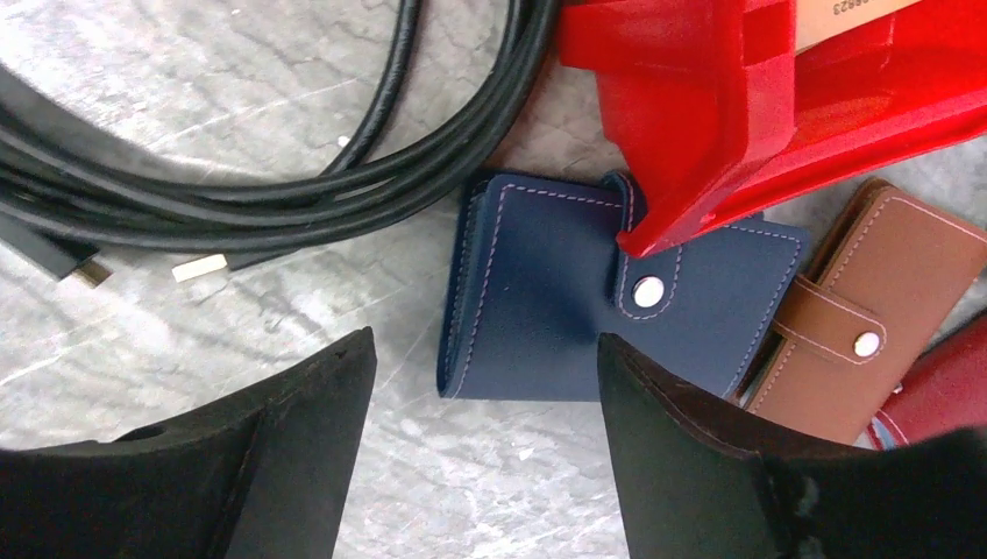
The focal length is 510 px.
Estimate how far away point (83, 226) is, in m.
0.111
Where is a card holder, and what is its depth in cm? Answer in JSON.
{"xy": [549, 288], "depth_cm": 14.5}
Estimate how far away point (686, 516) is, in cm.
7.5
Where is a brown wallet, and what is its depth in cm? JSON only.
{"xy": [899, 261], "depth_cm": 18.0}
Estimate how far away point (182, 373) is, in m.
0.152
